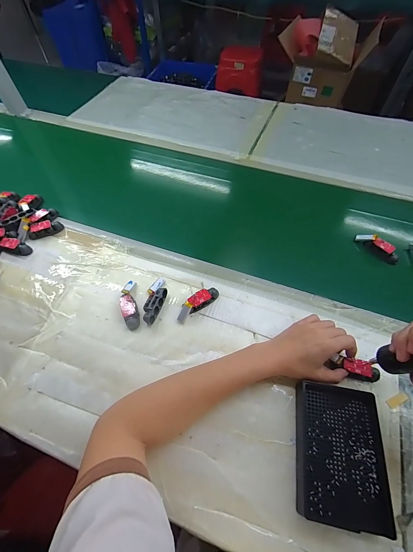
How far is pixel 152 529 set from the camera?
199 millimetres

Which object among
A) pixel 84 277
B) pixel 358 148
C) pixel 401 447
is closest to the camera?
pixel 401 447

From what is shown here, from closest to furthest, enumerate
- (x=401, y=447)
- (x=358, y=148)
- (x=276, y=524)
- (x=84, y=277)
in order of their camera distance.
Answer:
1. (x=276, y=524)
2. (x=401, y=447)
3. (x=84, y=277)
4. (x=358, y=148)

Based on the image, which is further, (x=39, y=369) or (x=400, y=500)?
(x=39, y=369)

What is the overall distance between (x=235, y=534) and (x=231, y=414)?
114 mm

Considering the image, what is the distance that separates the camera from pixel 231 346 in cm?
38.5

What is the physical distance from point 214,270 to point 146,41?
2476mm

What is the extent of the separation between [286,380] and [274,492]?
0.409ft

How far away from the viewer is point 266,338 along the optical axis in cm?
38.9

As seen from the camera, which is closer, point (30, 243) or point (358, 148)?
point (30, 243)

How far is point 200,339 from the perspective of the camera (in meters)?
0.390

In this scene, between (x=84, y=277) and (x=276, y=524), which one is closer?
(x=276, y=524)

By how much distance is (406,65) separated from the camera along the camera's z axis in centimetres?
190.6

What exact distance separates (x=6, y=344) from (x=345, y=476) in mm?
490

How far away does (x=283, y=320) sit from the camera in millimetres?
405

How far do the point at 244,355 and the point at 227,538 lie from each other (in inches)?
7.50

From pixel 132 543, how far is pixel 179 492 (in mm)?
133

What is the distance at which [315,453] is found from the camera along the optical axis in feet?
0.976

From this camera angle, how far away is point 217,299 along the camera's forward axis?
0.425 metres

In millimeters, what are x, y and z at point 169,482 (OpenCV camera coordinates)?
(-43, 242, 299)

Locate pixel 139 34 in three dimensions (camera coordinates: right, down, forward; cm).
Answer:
(-52.4, -189.2, 200.3)

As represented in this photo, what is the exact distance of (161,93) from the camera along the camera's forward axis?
33.08 inches

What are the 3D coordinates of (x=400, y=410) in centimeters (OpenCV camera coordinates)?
(25.3, 17.5, 33.2)
